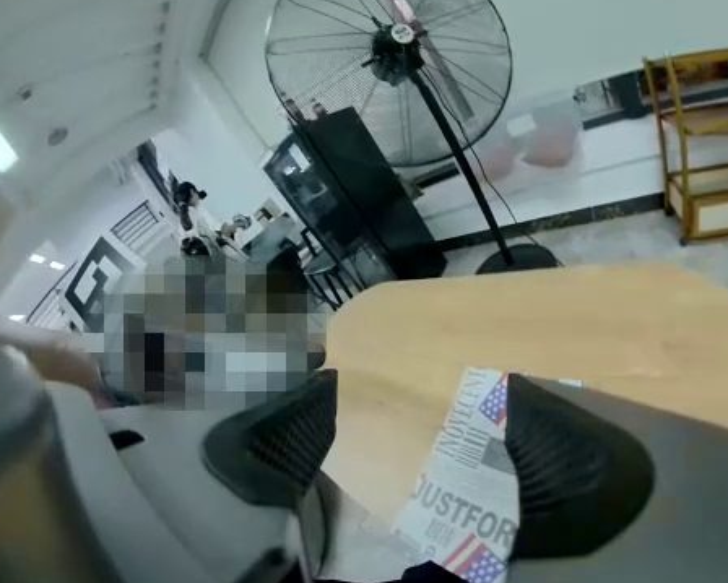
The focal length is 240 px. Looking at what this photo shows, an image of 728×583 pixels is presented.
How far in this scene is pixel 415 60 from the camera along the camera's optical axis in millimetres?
533

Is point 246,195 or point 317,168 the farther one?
point 246,195

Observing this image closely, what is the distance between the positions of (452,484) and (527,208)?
1198mm

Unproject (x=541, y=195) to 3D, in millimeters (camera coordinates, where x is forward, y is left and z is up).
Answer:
(893, -817, 439)

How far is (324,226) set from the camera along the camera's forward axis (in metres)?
1.213

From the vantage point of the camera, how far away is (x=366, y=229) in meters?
1.088

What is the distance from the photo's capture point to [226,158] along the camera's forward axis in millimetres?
2096

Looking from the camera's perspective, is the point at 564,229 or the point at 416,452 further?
the point at 564,229

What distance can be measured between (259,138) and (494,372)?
2.509m

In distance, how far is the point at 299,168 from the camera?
3.195ft

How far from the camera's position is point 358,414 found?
1.544ft

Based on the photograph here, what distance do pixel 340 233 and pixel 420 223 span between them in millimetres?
434

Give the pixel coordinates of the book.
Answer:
(465,489)

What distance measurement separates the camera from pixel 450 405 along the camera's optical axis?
35.1 cm

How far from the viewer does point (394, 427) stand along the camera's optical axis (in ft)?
1.295

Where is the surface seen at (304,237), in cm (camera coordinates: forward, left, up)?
(173.1, 42.8, 37.3)

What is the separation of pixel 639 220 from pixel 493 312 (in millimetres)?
1033

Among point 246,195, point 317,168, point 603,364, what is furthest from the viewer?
point 246,195
